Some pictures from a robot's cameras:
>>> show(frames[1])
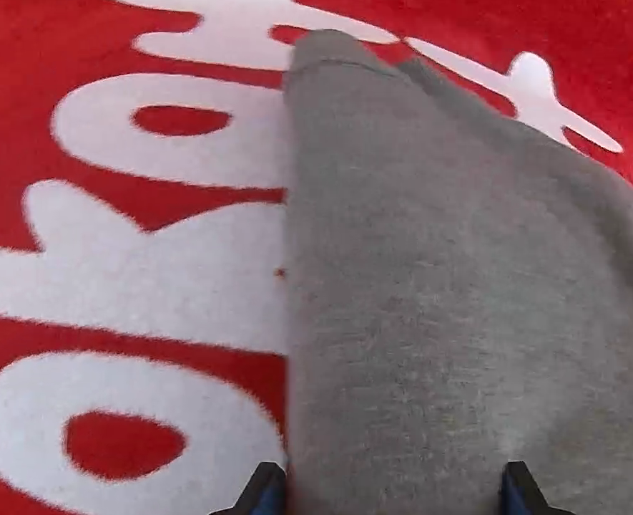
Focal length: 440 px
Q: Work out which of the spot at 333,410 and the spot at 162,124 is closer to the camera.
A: The spot at 333,410.
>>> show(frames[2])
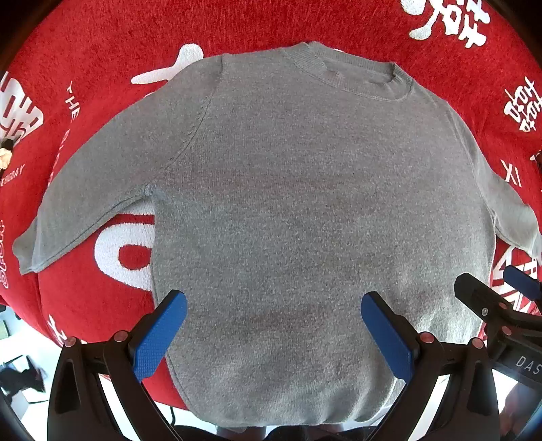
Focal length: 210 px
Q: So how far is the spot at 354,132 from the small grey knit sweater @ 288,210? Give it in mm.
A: My estimate is 106mm.
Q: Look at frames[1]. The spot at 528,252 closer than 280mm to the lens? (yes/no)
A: Yes
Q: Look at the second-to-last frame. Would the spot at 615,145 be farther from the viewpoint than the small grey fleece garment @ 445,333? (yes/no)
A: Yes
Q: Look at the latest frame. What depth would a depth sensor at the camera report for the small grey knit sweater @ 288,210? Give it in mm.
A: Looks like 171mm.
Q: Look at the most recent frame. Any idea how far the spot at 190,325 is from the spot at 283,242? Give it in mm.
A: ~112mm
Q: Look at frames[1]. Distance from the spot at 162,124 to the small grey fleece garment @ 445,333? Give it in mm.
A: Around 155mm.
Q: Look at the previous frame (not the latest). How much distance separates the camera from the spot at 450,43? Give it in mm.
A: Looks like 267mm.
